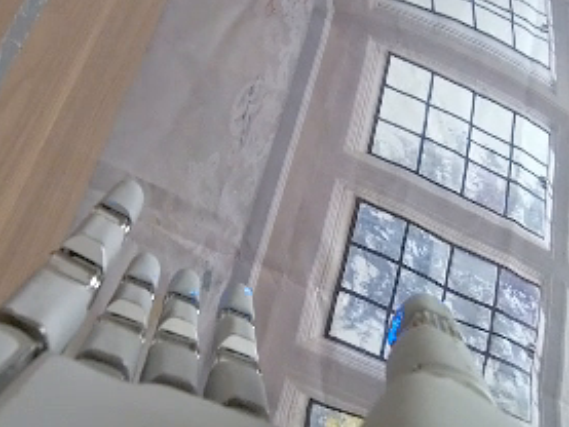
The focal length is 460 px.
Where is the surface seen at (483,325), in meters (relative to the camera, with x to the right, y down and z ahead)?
(0.234, 0.129, 0.583)

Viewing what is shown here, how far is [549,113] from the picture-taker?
780 mm

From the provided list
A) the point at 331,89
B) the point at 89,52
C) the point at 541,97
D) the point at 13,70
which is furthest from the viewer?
the point at 541,97

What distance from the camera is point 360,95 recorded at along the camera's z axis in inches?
25.84

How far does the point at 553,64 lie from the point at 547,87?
1.99 inches

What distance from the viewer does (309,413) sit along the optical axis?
460 millimetres

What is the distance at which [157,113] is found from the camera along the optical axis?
54.8cm

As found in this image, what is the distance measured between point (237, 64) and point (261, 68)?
0.108 ft

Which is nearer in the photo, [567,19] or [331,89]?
[331,89]

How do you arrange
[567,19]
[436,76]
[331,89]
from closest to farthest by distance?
[331,89] < [436,76] < [567,19]

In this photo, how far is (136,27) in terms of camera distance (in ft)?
1.61

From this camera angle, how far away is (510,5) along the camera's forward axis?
84.4 centimetres

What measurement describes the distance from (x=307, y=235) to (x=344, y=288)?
70mm

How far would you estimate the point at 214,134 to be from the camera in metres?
0.56

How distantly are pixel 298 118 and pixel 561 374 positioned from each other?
442 mm

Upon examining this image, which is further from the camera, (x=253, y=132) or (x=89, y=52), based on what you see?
(x=253, y=132)

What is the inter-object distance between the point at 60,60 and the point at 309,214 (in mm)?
323

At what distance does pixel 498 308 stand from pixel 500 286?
29 millimetres

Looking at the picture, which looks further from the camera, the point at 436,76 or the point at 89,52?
the point at 436,76

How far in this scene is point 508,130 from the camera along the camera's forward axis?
72.7 cm

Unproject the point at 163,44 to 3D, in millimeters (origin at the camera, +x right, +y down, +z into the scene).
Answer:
(-160, -198, 595)

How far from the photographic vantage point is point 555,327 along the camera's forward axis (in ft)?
2.08

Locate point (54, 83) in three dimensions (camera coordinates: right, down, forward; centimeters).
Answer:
(-15.8, -8.1, 30.2)
